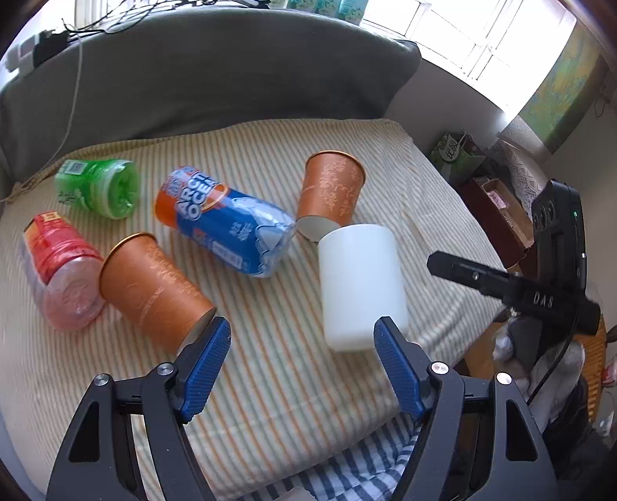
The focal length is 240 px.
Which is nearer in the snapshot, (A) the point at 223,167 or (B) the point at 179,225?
(B) the point at 179,225

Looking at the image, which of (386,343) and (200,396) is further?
(386,343)

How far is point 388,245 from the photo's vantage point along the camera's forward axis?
189mm

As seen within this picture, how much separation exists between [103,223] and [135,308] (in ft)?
0.51

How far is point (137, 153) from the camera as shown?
0.27 meters

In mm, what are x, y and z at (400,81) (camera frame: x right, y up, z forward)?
(204, 371, 405)

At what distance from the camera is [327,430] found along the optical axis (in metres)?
0.17

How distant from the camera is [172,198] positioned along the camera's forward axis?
18.1cm

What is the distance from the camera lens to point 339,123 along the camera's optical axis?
38.5cm

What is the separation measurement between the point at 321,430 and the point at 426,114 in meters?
0.72

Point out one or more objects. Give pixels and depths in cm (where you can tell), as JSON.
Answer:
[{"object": "red bottle", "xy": [60, 266]}, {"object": "green bottle", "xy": [100, 188], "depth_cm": 16.4}, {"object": "white cup", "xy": [362, 287], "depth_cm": 17.0}, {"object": "striped bed cover", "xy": [268, 369], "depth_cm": 18.4}, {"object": "blue bottle", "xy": [229, 227], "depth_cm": 17.9}, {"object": "grey headboard cushion", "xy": [190, 75], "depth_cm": 25.5}]

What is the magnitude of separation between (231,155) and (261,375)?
0.27 metres

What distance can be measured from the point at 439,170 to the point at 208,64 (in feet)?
2.38

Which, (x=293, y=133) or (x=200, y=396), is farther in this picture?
(x=293, y=133)

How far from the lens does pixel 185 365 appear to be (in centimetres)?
6.7

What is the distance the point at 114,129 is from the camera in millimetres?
250

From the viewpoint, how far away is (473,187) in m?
0.63

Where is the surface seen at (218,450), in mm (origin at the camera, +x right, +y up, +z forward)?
(-72, -162, 136)
